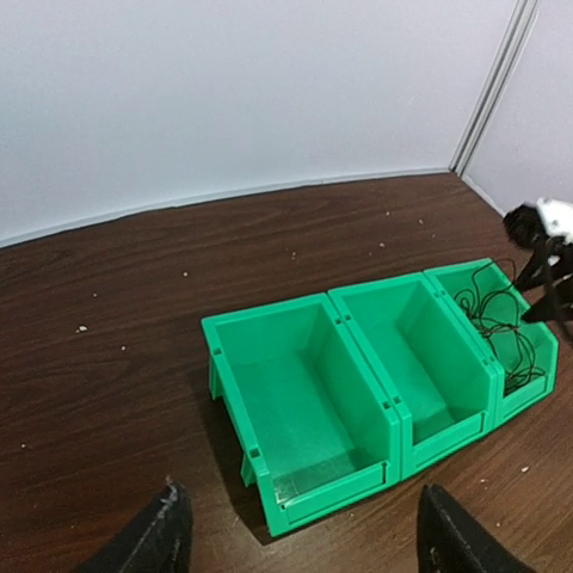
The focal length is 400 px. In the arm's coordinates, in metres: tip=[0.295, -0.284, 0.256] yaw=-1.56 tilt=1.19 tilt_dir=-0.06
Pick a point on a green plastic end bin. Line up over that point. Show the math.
Green plastic end bin: at (315, 420)
Going straight down, the gripper lands at: (246, 571)
Gap right in the picture ≈ 0.056 m
Gap up in the picture ≈ 0.144 m
Picture right, in the arm's axes = (cos(yaw), sin(yaw)) = (cos(-1.56), sin(-1.56)) = (0.011, -1.000)
Picture up, in the arm's axes = (-sin(yaw), cos(yaw)) = (1.000, 0.011)
Move = gap right · picture right + gap up · picture up = 0.056 · (0.011, -1.000) + 0.144 · (1.000, 0.011) = (0.145, -0.054) m
New position = tip + move = (0.295, -0.284) + (0.145, -0.054) = (0.440, -0.338) m
Length of the move = √(0.145² + (-0.054)²) = 0.155 m
Lined up before moving (within 0.02 m)? 0.155 ≥ 0.02, so no
